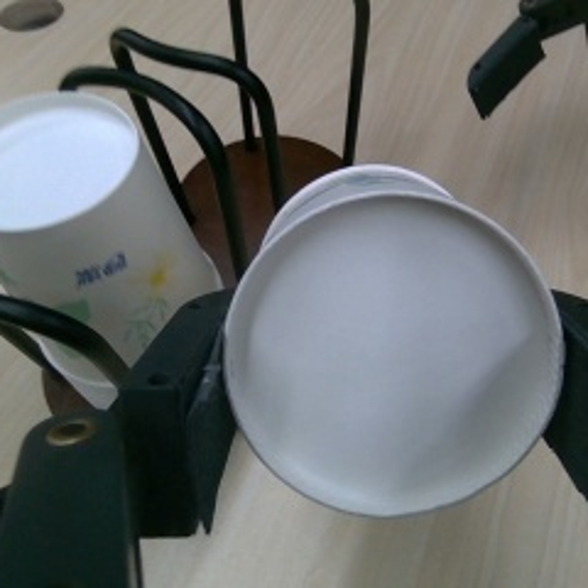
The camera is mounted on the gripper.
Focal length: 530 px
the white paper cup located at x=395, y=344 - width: 52 millimeters
